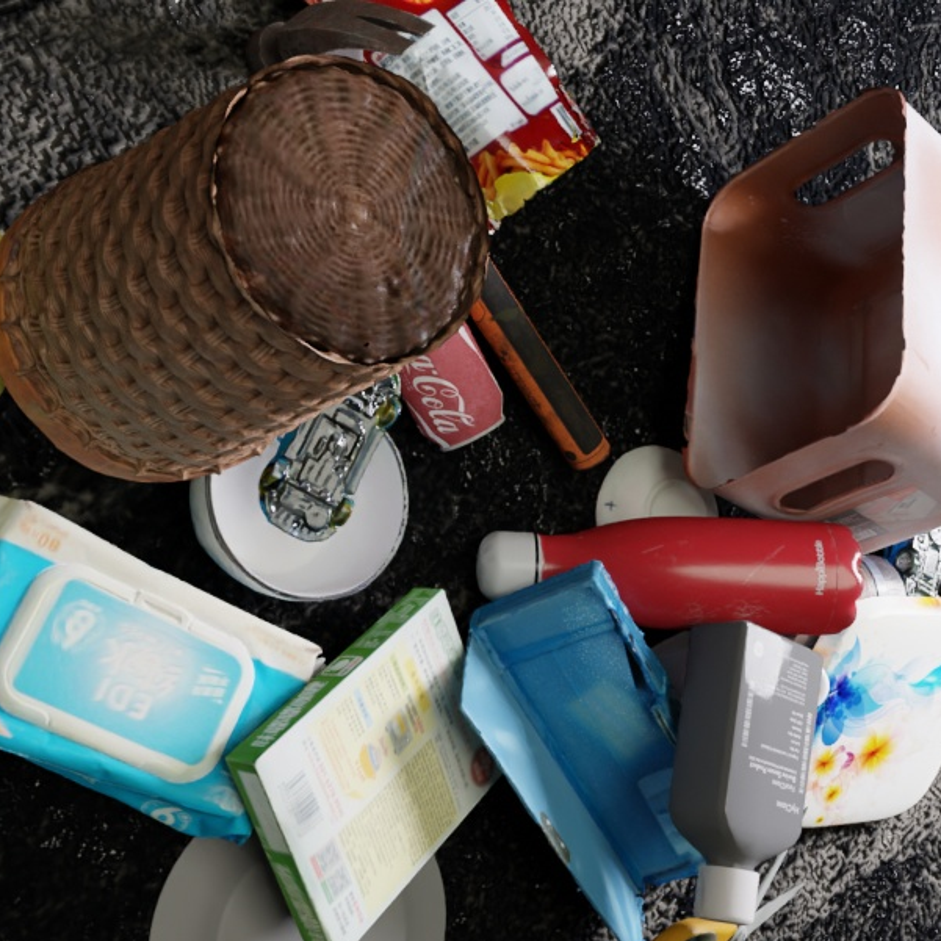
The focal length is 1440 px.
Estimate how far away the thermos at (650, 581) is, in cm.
90.1
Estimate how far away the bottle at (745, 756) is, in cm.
87.0
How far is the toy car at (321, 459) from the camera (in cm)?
74.2
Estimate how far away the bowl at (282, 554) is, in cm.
78.1
